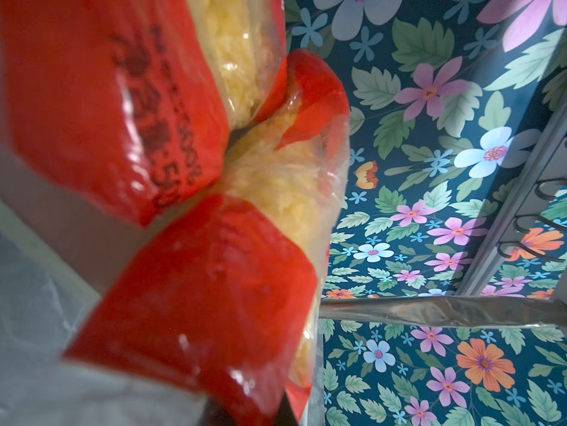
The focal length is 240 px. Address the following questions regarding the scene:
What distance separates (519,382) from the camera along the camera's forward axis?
712mm

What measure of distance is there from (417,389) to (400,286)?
280 millimetres

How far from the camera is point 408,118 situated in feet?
1.170

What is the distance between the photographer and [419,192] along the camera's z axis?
464 mm

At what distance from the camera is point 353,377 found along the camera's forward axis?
2.619ft

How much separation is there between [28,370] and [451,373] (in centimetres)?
95.6

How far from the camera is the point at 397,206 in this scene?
0.495 metres

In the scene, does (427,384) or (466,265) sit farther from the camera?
(427,384)

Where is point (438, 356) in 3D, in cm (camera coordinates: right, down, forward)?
(45.6, 40.2, 78.0)

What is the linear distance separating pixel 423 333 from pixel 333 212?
89.6 cm

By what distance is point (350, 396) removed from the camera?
771 mm

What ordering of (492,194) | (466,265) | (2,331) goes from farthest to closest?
1. (466,265)
2. (492,194)
3. (2,331)

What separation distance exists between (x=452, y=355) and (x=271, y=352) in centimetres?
93.5

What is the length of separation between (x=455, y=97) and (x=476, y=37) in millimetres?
63

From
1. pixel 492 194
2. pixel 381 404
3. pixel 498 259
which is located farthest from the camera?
pixel 381 404

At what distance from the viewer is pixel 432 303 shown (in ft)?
1.085

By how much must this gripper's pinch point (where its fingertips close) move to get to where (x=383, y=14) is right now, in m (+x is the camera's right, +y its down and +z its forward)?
(0.116, -0.245, 0.176)

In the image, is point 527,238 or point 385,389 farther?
point 385,389

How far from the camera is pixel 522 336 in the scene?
2.506 ft

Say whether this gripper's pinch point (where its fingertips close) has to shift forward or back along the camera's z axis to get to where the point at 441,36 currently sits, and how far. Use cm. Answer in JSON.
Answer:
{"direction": "forward", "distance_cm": 19.2}

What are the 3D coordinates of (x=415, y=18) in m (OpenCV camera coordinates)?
(0.133, -0.188, 0.272)

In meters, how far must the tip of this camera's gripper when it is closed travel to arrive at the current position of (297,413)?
0.051

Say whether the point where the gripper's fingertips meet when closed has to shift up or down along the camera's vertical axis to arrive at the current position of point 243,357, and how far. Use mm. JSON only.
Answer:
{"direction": "up", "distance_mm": 18}

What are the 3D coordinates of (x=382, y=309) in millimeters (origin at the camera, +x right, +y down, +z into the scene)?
(129, 121, 341)

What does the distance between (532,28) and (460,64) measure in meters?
0.055

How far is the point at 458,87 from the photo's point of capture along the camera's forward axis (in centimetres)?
32.5

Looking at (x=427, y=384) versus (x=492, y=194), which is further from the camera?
(x=427, y=384)
